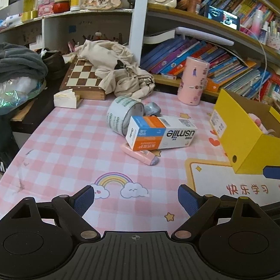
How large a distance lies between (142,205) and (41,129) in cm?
30.6

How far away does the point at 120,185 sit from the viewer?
0.877 ft

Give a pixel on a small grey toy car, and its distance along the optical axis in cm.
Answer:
(152,109), 37.9 cm

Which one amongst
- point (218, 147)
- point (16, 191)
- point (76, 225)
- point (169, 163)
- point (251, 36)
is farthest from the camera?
point (251, 36)

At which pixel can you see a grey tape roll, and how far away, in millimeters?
[123, 115], 312 millimeters

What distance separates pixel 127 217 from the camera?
22.4 cm

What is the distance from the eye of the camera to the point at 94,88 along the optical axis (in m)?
0.453

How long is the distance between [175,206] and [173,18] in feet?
2.218

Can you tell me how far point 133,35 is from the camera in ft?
1.550

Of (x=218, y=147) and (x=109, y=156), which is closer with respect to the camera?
(x=109, y=156)

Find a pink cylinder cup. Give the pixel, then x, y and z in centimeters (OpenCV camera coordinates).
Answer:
(193, 81), at (17.9, -19.9, 49.4)

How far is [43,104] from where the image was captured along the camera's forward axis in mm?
407

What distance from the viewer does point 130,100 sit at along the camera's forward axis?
1.082 ft

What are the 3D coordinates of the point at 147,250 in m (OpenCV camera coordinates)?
(0.003, 0.040, 0.049)

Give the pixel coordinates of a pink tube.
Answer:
(140, 154)

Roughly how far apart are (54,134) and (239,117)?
1.440 feet

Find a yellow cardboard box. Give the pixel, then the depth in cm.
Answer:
[250,138], 27.9 cm

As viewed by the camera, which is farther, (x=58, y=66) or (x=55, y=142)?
(x=58, y=66)

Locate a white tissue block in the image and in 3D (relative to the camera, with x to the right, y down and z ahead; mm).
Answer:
[66,100], at (-213, -117, 424)

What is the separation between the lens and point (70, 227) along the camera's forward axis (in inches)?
2.40

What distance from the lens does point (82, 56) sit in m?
0.419

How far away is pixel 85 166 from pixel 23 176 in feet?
0.427

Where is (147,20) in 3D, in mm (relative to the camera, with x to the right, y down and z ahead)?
(43, -605, 648)
